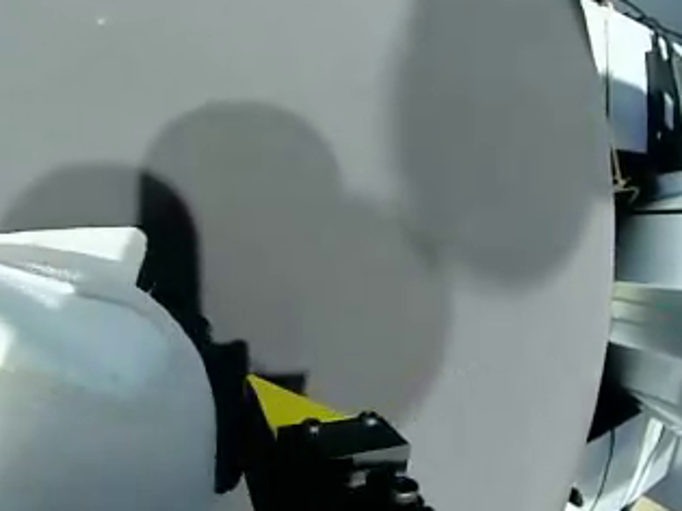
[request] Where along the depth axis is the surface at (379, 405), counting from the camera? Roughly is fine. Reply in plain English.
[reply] Along the camera's viewing axis, the surface at (379, 405) is 180 millimeters out.
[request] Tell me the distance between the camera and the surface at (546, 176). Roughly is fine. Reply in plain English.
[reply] Looking through the camera, the surface at (546, 176) is about 205 millimeters away.
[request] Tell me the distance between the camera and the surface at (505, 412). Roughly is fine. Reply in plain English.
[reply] The surface at (505, 412) lies at roughly 206 millimeters from the camera.
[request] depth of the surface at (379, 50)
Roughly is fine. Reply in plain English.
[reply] The camera depth at the surface at (379, 50) is 170 millimeters.
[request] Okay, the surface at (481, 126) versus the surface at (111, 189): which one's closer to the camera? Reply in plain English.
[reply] Comparing how far the surface at (481, 126) and the surface at (111, 189) are from the camera, the nearer is the surface at (111, 189).
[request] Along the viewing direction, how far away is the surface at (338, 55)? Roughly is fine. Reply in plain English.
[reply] Looking through the camera, the surface at (338, 55) is about 164 millimeters away.
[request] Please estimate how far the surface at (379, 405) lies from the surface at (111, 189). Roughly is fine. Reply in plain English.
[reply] In the real scene, the surface at (379, 405) and the surface at (111, 189) are separated by 132 millimeters, point to point.
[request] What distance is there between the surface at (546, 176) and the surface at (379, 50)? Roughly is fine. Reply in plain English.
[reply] The surface at (379, 50) lies at a distance from the surface at (546, 176) of about 101 millimeters.
